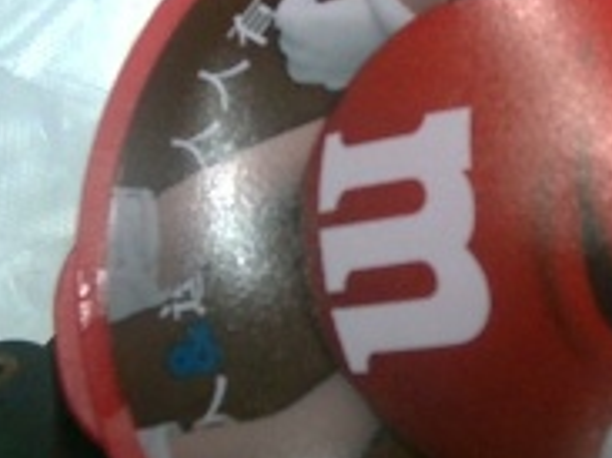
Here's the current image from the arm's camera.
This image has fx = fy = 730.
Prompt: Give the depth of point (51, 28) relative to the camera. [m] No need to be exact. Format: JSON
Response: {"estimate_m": 0.17}

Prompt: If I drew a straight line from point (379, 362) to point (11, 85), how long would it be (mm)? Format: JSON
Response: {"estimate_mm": 140}

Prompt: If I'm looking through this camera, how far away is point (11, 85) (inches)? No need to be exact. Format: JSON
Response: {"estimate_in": 6}

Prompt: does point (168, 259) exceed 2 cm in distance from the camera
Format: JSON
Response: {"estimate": true}

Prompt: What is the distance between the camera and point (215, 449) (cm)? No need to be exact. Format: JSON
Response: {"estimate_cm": 4}

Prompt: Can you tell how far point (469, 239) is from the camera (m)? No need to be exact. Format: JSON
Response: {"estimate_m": 0.04}

